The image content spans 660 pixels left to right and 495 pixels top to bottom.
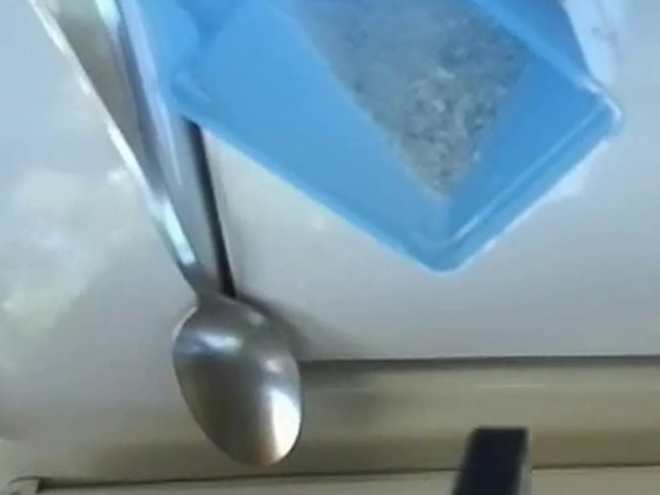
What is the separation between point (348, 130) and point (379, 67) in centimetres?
1.8

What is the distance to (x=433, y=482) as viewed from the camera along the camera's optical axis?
0.368 metres

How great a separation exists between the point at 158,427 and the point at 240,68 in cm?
15.7

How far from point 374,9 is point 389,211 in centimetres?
4.6

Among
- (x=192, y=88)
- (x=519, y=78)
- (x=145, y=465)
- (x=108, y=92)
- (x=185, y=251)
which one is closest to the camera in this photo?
(x=192, y=88)

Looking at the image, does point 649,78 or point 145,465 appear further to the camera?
point 145,465

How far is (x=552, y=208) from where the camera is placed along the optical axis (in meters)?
0.323

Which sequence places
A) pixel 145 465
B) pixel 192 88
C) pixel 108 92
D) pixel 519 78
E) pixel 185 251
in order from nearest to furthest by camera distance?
pixel 192 88, pixel 519 78, pixel 108 92, pixel 185 251, pixel 145 465

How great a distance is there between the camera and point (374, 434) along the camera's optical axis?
38.4cm

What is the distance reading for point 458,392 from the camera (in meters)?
0.375

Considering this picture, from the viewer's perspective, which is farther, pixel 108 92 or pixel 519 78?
pixel 108 92

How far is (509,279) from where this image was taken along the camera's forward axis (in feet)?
1.125

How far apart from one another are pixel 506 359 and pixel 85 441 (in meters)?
0.131

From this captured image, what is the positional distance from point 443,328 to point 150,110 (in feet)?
0.332

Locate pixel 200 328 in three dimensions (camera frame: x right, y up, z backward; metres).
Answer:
(-0.034, -0.023, -0.353)

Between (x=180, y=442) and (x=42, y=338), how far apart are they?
0.174 ft

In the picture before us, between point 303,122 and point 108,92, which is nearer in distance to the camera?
point 303,122

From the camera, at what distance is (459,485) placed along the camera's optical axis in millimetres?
137

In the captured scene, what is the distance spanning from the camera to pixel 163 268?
35.0 cm

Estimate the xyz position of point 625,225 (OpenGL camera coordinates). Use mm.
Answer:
(79, 7, -325)

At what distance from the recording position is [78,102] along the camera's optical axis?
12.48 inches

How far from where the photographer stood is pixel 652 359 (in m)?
0.364

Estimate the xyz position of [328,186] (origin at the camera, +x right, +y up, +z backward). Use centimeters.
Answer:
(0.0, 1.3, -27.1)
